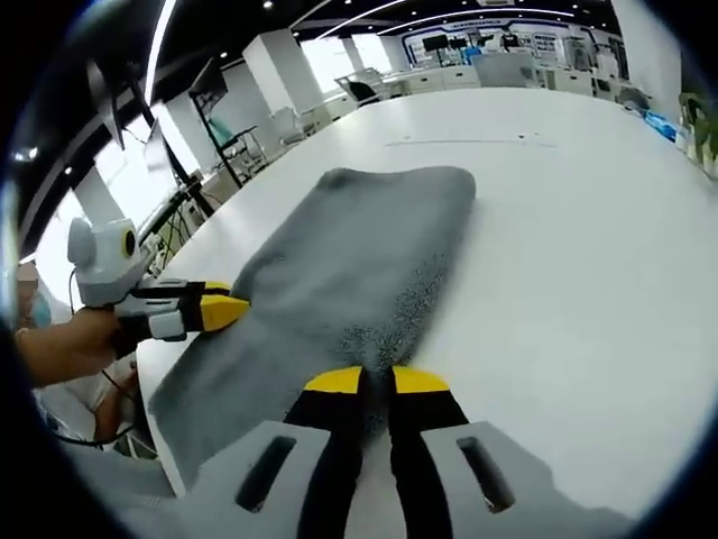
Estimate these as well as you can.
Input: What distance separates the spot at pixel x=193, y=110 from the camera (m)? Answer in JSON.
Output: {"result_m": 2.813}
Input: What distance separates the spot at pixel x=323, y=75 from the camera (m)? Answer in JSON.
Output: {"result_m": 3.935}
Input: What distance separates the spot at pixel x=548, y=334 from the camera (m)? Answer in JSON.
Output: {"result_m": 0.104}
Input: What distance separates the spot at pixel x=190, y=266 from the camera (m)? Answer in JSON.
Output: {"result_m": 0.363}
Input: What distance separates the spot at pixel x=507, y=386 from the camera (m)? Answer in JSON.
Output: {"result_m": 0.096}
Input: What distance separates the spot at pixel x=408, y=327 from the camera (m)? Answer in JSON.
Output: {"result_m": 0.130}
